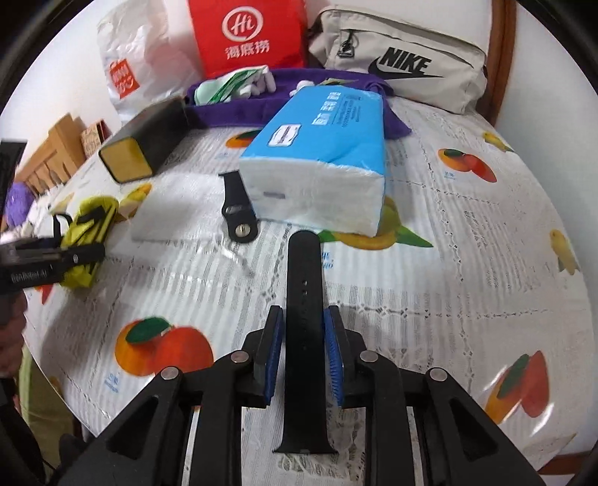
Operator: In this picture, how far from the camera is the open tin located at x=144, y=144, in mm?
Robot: 192
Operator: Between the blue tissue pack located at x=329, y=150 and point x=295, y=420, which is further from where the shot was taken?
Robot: blue tissue pack located at x=329, y=150
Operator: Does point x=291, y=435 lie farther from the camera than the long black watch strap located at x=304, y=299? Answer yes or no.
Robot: No
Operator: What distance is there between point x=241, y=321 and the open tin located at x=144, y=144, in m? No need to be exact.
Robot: 0.23
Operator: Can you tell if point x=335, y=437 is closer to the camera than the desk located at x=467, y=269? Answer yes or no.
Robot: Yes
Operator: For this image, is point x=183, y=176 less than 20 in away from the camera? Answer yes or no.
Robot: Yes
